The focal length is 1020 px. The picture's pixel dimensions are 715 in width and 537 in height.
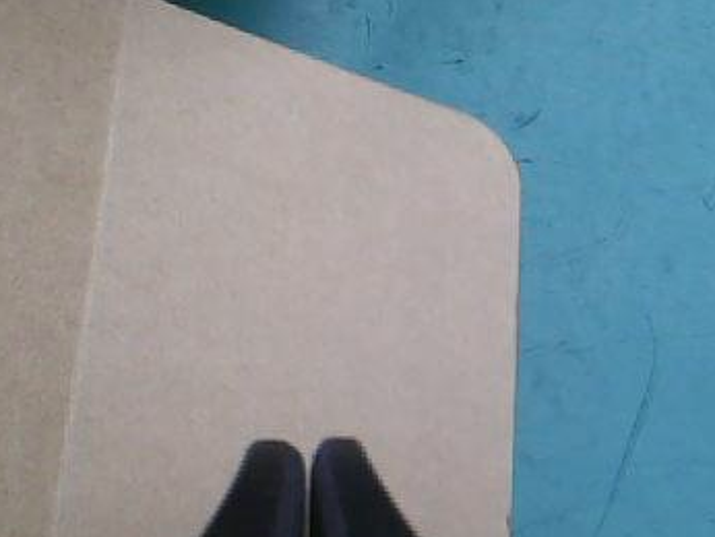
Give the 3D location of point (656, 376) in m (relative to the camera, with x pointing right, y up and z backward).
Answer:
(0.065, -0.024, -0.232)

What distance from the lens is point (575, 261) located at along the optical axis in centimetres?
23.9

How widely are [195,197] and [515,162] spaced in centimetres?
7.7

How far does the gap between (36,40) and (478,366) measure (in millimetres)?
136

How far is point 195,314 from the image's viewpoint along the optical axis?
0.232 metres

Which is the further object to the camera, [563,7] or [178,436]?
[563,7]

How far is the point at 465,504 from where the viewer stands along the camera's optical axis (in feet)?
0.729

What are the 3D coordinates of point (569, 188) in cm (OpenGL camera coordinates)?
(5.0, 1.9, -24.5)

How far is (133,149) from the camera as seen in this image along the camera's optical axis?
24.4cm

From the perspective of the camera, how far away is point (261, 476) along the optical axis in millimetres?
106

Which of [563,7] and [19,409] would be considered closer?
[19,409]

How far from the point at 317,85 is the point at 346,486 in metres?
0.161

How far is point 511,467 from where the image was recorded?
0.225 metres

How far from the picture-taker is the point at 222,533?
0.310ft

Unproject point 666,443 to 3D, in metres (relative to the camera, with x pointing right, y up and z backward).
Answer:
(0.066, -0.038, -0.228)

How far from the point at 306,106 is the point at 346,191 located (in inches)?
0.96

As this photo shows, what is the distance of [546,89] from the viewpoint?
252 mm

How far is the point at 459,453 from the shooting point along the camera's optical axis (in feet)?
0.739

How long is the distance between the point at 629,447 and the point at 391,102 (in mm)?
97

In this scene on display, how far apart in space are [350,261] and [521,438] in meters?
0.055
